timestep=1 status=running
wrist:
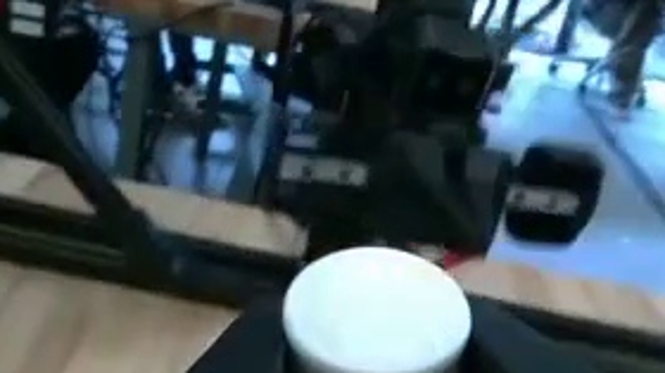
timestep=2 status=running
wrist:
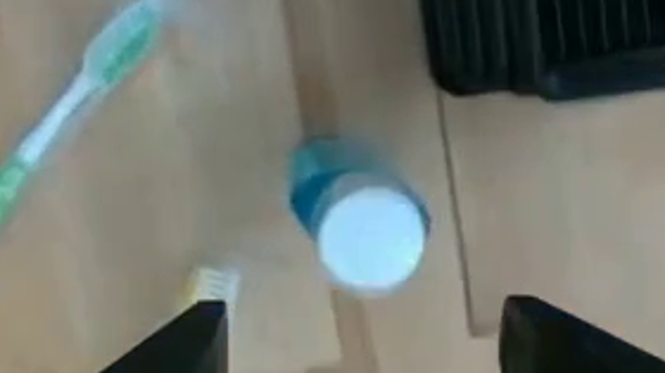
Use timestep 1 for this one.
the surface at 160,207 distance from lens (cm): 73
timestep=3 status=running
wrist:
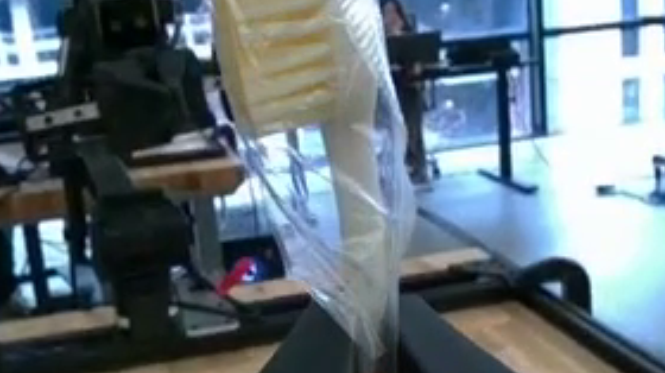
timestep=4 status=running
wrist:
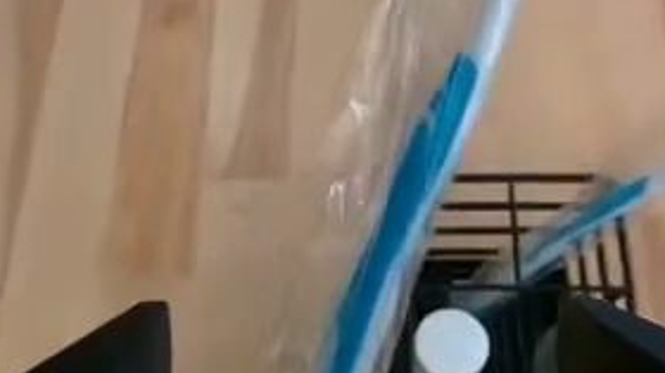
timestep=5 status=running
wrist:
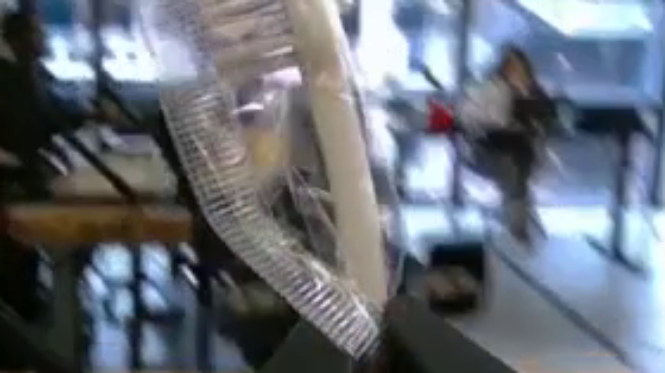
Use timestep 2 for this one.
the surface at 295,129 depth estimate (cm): 25
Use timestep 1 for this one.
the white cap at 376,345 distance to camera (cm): 9
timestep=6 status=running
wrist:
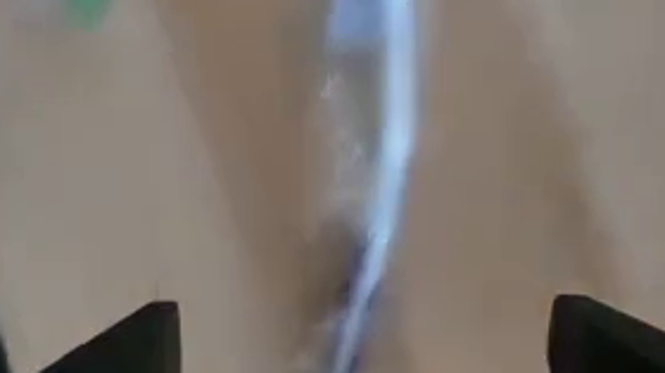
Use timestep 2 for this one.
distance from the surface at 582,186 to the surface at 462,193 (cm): 4
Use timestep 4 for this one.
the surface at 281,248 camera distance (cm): 36
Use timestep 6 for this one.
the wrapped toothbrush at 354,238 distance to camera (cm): 16
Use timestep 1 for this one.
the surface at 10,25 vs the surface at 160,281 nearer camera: surface at 160,281
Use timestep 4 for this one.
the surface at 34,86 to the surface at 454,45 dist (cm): 33
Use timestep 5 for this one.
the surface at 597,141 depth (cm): 447
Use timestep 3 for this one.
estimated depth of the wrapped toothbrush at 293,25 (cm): 10
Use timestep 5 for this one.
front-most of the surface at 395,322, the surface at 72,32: surface at 395,322
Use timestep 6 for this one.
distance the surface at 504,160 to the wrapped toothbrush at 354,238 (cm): 3
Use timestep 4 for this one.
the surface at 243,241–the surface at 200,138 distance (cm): 6
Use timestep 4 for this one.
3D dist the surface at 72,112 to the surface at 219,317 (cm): 14
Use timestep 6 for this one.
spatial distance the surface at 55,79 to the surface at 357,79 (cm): 7
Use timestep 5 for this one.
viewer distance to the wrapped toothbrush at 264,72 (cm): 10
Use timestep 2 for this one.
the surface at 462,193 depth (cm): 26
